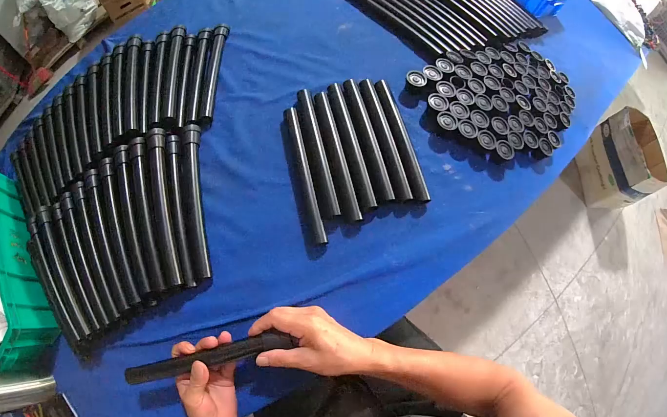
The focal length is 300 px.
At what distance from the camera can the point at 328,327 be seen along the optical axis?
1.023ft

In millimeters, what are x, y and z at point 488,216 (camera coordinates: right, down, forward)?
(245, 8, 431)

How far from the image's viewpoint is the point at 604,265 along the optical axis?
1030 millimetres

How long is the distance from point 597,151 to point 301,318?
1.53 m

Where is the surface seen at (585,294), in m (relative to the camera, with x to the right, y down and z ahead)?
(1.222, 0.376, 1.013)

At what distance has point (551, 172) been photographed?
18.19 inches

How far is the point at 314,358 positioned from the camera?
0.983 ft

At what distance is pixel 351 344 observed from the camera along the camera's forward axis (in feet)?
1.03

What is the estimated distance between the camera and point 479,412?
0.29 metres

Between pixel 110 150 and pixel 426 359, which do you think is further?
pixel 110 150

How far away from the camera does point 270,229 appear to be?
41.6 cm

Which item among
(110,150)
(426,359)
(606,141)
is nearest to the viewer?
(426,359)

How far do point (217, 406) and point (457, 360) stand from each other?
0.32 meters

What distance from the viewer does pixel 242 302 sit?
38.3cm

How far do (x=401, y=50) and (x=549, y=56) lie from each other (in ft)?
1.25

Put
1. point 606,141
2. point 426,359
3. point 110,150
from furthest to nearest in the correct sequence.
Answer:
point 606,141 > point 110,150 > point 426,359

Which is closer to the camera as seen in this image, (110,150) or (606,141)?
(110,150)

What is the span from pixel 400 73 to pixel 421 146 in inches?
5.99

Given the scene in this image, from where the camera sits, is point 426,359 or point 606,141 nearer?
point 426,359

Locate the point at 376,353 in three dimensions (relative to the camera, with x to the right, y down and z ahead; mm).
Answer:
(51, 170, 320)

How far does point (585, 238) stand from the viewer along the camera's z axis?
1079 mm

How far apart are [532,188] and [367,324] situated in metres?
0.38

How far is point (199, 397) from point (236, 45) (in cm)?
60.7
